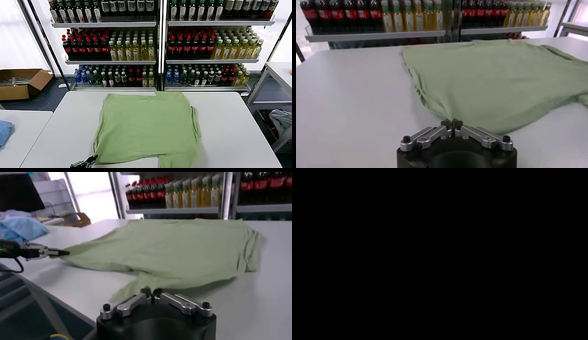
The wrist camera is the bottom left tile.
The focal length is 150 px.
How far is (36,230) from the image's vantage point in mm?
873

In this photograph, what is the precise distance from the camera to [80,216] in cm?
302.0

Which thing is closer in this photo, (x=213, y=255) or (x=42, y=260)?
(x=213, y=255)

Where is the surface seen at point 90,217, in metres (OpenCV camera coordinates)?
(-1.130, -0.789, 2.985)

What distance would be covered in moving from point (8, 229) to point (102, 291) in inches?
32.82

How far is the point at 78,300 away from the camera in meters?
0.325

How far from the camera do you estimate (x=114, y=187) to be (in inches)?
54.75

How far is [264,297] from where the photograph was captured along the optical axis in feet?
0.843

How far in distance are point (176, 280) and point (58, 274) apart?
1.127ft

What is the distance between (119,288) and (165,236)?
285 millimetres

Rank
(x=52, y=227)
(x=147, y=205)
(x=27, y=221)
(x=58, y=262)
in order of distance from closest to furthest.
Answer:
(x=58, y=262) → (x=27, y=221) → (x=52, y=227) → (x=147, y=205)

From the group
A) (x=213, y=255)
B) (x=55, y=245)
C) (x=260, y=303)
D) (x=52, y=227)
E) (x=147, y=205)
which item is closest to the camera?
(x=260, y=303)

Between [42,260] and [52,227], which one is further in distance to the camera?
[52,227]

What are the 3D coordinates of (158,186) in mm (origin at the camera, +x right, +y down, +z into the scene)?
(87, -597, 1253)

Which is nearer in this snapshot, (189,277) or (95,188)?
(189,277)

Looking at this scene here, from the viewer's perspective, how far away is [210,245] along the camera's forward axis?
17.34 inches

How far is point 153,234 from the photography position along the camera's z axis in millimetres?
597

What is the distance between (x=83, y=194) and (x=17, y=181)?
5.162 ft

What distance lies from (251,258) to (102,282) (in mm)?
361

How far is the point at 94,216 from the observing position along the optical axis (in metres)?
2.897

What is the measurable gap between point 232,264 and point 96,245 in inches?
17.86

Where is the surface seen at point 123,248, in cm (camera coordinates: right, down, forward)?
(-8.2, -3.2, 51.4)

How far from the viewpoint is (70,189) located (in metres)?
2.883
